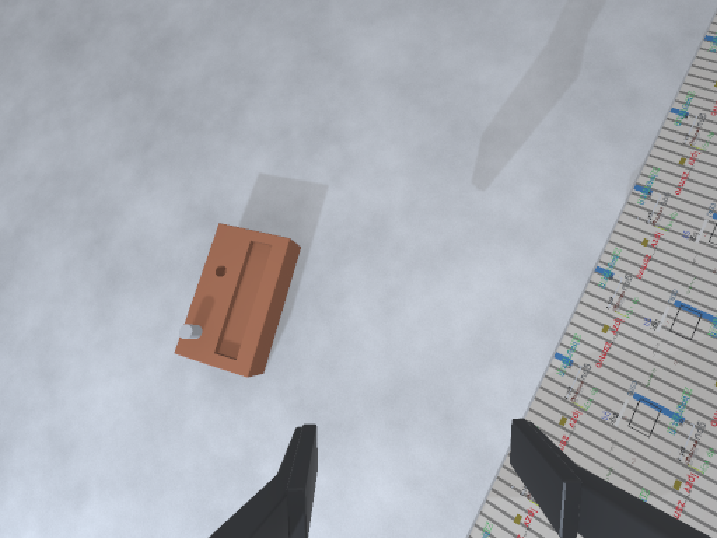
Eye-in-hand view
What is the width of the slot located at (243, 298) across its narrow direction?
roughly 1.6 cm
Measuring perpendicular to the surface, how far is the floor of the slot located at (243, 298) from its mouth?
roughly 0.5 cm
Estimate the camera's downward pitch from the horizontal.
roughly 75 degrees
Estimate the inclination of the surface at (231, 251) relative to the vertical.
roughly 90 degrees
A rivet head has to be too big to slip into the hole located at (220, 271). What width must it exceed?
roughly 0.8 cm
